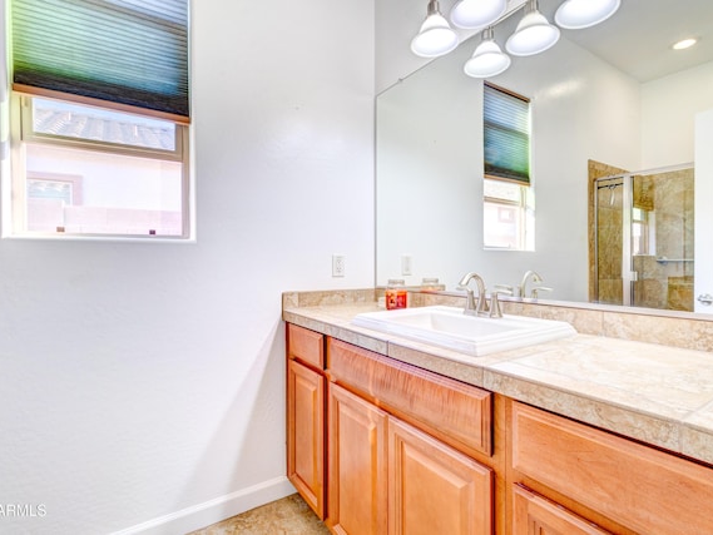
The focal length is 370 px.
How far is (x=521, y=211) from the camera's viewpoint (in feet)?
4.98

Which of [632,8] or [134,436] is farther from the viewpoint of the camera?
[134,436]

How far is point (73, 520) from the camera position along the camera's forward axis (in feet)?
4.53

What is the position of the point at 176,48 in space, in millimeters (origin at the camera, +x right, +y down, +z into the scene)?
(-763, -928, 1582)

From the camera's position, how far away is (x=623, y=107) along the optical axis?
1182mm

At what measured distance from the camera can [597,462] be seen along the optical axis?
2.14 ft

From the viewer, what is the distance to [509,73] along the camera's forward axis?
1.54 m

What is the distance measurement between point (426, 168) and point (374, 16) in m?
0.96

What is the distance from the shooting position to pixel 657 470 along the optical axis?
0.58m

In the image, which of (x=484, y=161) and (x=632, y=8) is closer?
(x=632, y=8)

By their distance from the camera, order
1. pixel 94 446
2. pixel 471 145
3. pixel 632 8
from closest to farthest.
1. pixel 632 8
2. pixel 94 446
3. pixel 471 145

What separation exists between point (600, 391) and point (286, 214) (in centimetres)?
147

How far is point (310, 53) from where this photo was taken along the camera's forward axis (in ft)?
6.26

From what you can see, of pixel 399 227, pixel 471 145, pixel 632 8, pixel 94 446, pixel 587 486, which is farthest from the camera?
pixel 399 227

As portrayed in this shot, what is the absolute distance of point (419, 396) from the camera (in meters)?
1.01

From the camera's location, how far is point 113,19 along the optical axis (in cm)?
146

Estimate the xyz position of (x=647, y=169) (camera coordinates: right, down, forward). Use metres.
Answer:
(0.86, -0.29, 1.10)

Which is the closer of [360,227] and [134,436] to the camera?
[134,436]

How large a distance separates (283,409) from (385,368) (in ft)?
2.97

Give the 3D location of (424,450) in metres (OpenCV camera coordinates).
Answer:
(0.18, 0.49, 1.00)

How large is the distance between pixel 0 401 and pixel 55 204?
2.36ft

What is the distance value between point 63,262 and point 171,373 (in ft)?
1.91

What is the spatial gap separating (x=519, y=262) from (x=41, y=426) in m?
1.89
